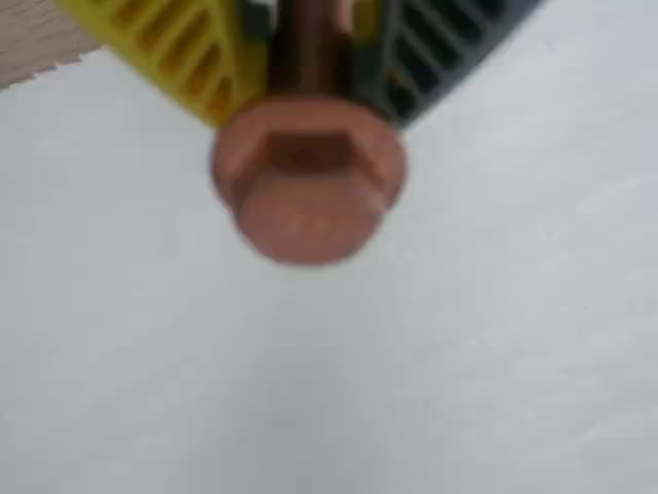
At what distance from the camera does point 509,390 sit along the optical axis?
0.260 metres

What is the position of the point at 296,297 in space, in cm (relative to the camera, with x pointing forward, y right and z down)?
(30.3, -2.1, 3.4)

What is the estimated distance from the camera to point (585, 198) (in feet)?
0.914

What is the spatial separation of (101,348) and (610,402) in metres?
0.316

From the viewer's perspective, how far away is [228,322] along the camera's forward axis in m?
0.310

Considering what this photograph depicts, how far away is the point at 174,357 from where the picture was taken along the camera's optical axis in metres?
0.312

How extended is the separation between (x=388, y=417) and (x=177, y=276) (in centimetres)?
17.0

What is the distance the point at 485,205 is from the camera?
0.290 meters

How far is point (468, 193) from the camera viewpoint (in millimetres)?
295

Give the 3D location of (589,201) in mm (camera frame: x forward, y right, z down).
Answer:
(278, 155, -27)

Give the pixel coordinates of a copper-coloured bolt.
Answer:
[306,180]

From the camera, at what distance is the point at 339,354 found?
288 millimetres

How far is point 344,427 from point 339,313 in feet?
0.221

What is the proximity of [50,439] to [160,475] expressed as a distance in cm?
8.7

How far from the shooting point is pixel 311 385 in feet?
0.941
